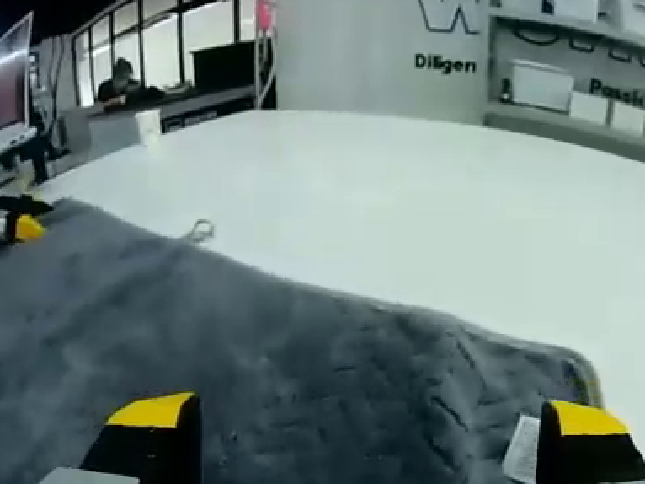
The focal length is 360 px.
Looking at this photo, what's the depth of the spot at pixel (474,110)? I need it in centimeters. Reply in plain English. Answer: The camera sees the spot at pixel (474,110) at a depth of 226.7 cm.
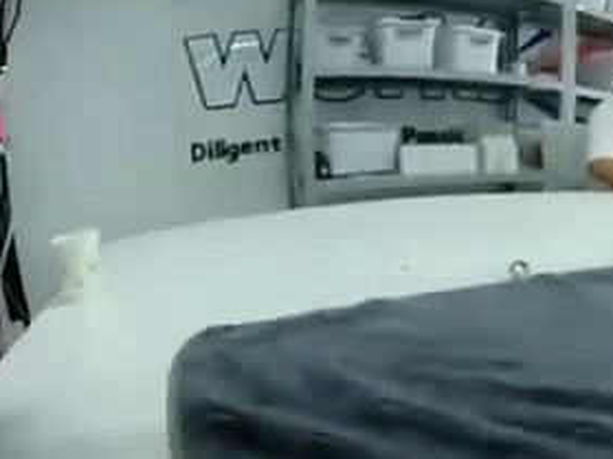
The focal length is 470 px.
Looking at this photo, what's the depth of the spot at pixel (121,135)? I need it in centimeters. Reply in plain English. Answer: The camera sees the spot at pixel (121,135) at a depth of 252.9 cm.
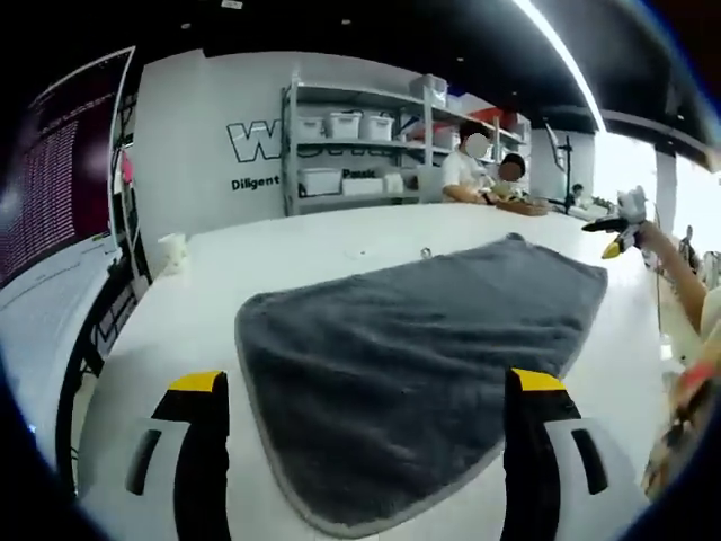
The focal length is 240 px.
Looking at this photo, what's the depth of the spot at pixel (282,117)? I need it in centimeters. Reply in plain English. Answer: The camera sees the spot at pixel (282,117) at a depth of 212.9 cm.
